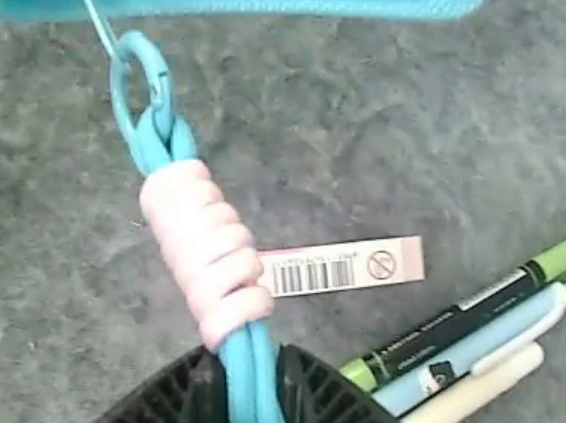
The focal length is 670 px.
> Along the viewing direction, how far away is the small barcode tag at (337, 268)?
(A) 0.234 metres
(B) 0.144 metres
(C) 0.089 metres
(D) 0.379 metres
(A) 0.234 metres
> From the camera's point of view, is the spot at pixel (484, 363) or the spot at pixel (171, 135) farther away?
(A) the spot at pixel (171, 135)
(B) the spot at pixel (484, 363)
(B) the spot at pixel (484, 363)
> Estimate, in the real 3D scene, the distance from the pink coil at (204, 254) to the small barcode tag at (337, 268).
(A) 0.208 metres
(B) 0.114 metres
(B) 0.114 metres
> Depth-wise, which is further back, the pink coil at (204, 254) or the spot at pixel (48, 377)?
(A) the spot at pixel (48, 377)
(B) the pink coil at (204, 254)
(A) the spot at pixel (48, 377)
